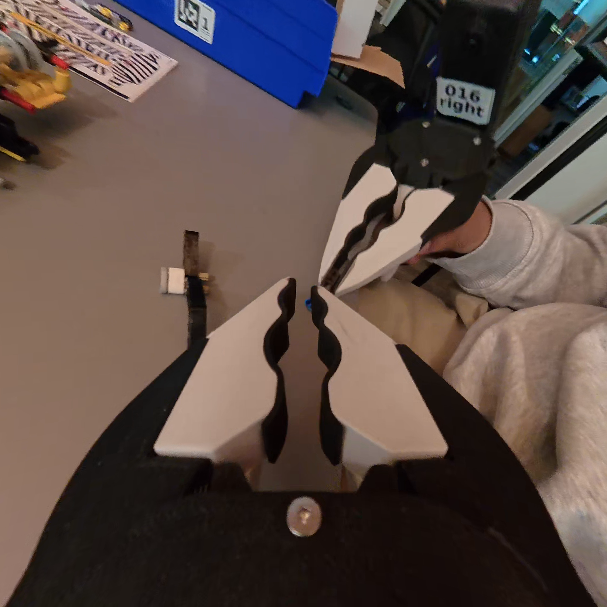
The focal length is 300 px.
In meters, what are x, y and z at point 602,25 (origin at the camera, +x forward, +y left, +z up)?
(0.453, -0.451, 0.417)

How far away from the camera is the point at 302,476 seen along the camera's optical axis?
6.09 inches

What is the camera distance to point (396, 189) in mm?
210

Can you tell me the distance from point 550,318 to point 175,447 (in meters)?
0.303

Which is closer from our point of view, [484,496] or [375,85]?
[484,496]

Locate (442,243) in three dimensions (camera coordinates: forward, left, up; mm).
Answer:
(238, -111, 47)

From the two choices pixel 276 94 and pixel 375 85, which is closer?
pixel 276 94

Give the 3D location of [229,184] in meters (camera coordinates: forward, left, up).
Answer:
(0.256, 0.062, 0.100)

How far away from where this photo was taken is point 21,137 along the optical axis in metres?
0.176

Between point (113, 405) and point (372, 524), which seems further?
point (113, 405)

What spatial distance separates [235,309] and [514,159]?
16.113 ft

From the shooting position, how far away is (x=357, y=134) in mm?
434

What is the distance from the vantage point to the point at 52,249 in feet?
0.543

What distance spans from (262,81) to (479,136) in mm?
276

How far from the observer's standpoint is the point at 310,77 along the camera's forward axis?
355 millimetres

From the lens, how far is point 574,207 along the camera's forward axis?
7.839ft

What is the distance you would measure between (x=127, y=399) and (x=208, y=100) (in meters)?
0.304

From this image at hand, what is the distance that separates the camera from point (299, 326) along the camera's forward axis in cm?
20.8

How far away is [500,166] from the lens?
351.9 centimetres

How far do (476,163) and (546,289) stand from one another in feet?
0.590

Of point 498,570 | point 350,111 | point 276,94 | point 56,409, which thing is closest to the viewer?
point 498,570

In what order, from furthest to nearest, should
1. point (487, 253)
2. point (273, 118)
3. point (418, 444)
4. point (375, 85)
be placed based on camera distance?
point (375, 85) → point (273, 118) → point (487, 253) → point (418, 444)

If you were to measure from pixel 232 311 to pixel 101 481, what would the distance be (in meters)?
0.137
